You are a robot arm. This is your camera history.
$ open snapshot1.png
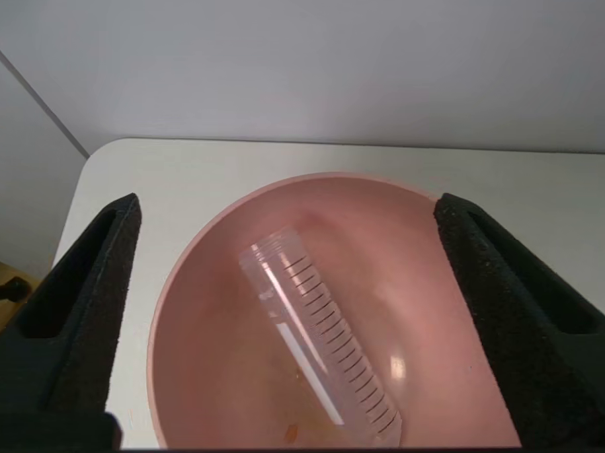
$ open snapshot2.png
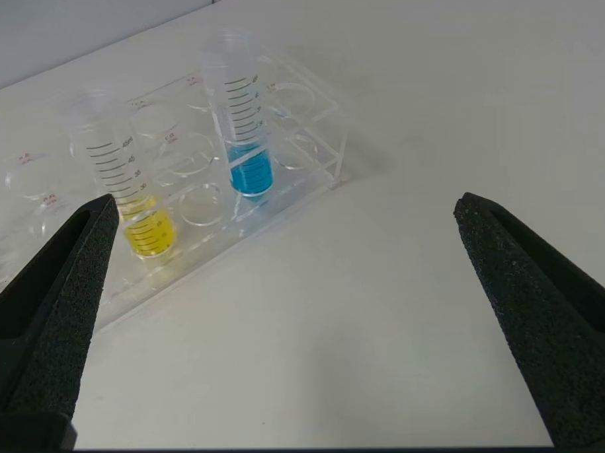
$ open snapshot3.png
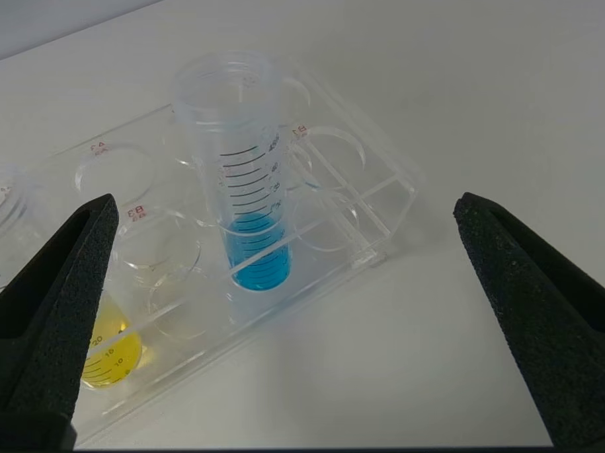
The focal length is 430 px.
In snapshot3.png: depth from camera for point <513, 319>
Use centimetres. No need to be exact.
10

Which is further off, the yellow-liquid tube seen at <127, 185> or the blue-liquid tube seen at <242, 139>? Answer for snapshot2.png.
blue-liquid tube

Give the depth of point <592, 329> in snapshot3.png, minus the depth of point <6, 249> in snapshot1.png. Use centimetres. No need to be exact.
-59

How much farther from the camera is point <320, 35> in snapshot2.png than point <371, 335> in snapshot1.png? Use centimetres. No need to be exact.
21

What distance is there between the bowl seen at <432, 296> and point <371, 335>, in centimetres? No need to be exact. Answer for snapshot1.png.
4

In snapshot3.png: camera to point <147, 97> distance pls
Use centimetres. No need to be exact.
28

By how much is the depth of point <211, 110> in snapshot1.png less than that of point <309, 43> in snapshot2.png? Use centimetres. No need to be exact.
17

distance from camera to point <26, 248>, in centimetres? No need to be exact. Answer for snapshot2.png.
27

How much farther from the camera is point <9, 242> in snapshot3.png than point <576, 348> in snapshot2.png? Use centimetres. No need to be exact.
14

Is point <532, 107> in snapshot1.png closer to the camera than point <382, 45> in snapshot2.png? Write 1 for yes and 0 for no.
1

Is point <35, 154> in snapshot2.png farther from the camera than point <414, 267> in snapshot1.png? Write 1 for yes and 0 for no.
1

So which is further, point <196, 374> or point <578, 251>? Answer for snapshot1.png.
point <578, 251>

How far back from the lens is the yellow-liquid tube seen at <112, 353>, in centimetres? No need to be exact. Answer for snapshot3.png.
16

